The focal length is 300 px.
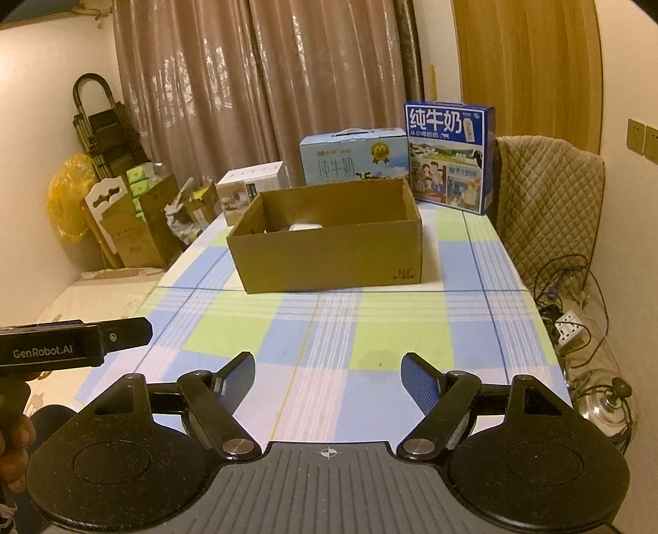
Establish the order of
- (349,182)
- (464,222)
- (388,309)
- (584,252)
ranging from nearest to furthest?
(388,309), (349,182), (464,222), (584,252)

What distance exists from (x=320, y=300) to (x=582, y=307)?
3.104 feet

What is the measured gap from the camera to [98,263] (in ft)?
4.76

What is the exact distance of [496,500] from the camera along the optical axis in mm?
37

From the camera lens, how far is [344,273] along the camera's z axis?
1.765ft

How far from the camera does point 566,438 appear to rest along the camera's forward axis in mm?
49

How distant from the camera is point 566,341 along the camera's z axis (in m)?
0.65

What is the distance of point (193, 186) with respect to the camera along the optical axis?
1.38 meters

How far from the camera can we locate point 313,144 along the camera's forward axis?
71.2cm

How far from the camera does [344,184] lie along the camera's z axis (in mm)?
648

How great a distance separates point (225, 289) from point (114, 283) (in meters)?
1.07

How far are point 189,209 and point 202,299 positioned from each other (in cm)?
87.8

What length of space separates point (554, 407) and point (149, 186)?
1.76 m

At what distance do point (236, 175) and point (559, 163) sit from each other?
0.95m

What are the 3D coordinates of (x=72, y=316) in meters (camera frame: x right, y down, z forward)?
(-1.240, 0.159, 1.105)

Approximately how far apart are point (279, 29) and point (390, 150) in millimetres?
1248

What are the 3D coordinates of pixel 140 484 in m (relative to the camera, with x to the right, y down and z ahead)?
(-0.034, 0.036, 0.039)

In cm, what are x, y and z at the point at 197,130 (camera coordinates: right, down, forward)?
(-80.9, -95.3, 160.7)

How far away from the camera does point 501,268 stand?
1.766 ft

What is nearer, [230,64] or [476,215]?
[476,215]

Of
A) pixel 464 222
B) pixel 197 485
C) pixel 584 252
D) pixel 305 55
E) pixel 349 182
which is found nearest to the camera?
pixel 197 485

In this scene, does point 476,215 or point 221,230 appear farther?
point 221,230

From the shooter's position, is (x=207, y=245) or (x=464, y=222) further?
(x=207, y=245)
